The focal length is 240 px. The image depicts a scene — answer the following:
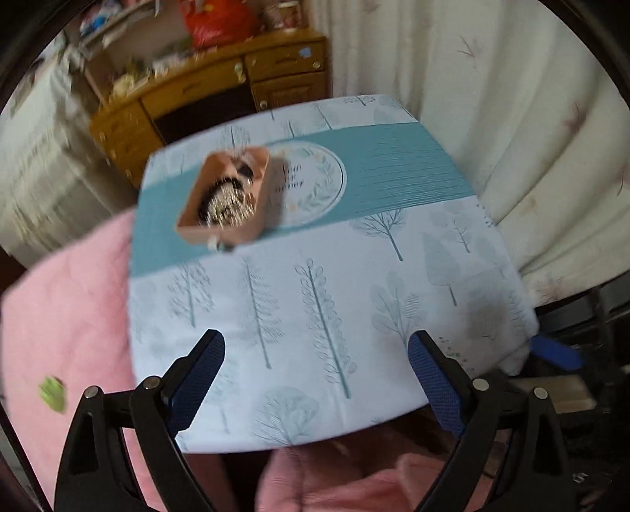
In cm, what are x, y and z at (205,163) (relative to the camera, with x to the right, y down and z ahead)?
(-19.6, -18.8, 38.1)

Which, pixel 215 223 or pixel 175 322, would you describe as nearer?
pixel 175 322

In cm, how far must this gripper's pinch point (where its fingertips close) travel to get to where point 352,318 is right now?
18.5

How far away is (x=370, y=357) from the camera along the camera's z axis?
28.5 cm

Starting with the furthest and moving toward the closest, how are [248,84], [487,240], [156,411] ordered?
[248,84] → [487,240] → [156,411]

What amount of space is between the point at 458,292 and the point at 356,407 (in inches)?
8.34

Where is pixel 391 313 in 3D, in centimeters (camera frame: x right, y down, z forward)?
(10.3, 6.1, 30.4)

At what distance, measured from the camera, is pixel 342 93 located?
78.7cm

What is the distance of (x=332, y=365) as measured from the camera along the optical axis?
0.936 feet

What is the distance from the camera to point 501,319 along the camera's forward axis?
281 mm

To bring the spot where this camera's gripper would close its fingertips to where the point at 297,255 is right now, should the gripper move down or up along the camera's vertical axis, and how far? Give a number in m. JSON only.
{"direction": "up", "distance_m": 0.051}

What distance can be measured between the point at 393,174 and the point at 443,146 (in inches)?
6.63

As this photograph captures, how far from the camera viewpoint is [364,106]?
0.487 m

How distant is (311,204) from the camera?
1.239ft

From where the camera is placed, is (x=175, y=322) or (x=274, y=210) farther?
(x=274, y=210)

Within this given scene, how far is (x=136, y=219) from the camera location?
0.408 meters

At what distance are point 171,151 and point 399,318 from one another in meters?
0.616

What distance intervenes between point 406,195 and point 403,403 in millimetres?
319

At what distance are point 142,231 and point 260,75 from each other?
33.13 inches

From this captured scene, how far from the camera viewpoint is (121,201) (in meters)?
1.039

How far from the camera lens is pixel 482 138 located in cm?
31.4

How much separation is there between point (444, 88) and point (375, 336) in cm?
47.1

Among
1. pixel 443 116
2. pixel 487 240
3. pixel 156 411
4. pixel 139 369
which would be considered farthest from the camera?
pixel 443 116

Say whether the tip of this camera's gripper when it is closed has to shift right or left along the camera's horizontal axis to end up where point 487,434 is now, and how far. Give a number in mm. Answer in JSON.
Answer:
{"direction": "right", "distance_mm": 50}

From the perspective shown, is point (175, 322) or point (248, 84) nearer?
point (175, 322)

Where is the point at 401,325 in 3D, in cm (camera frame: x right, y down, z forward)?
(11.5, 7.6, 29.7)

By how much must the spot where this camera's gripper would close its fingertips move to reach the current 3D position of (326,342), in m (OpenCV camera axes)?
(0.016, 0.061, 0.166)
